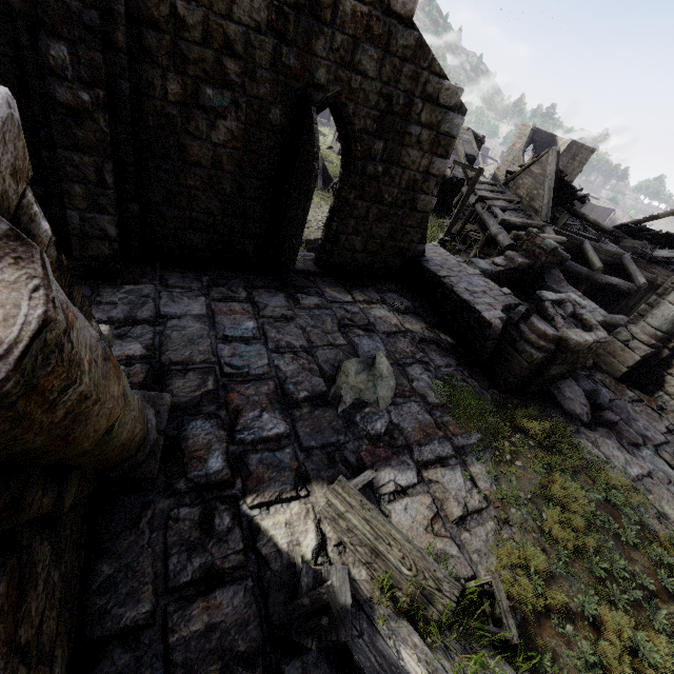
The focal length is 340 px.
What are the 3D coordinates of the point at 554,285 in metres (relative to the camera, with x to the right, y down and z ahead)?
(8.03, -1.89, 12.45)

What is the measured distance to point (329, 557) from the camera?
13.6 ft

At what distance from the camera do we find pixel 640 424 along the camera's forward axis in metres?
8.66

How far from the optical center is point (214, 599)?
3520mm

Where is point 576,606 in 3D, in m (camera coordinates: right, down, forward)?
(3.25, 3.65, 4.57)

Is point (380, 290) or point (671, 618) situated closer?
point (671, 618)

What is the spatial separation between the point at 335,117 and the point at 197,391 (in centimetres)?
634

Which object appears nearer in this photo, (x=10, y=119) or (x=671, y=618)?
(x=10, y=119)

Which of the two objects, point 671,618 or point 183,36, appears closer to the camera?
point 671,618

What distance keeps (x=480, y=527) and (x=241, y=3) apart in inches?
358

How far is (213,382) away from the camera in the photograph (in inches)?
219

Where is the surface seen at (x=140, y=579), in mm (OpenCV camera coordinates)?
(-2015, 2490, 3457)

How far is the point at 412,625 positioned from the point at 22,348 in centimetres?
475

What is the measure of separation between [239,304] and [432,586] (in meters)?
5.96

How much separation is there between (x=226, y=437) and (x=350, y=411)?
215cm

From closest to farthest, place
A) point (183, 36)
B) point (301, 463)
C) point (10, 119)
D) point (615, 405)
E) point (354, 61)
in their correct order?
point (10, 119) < point (301, 463) < point (183, 36) < point (354, 61) < point (615, 405)

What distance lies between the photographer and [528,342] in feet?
24.4

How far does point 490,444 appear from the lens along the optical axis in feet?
20.6

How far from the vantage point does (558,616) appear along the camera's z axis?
4426 millimetres

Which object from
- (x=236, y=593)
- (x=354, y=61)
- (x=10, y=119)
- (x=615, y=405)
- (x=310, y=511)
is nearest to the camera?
(x=10, y=119)

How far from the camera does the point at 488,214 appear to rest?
64.1 feet

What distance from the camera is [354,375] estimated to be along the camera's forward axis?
6.45 meters

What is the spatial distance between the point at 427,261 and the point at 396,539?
324 inches
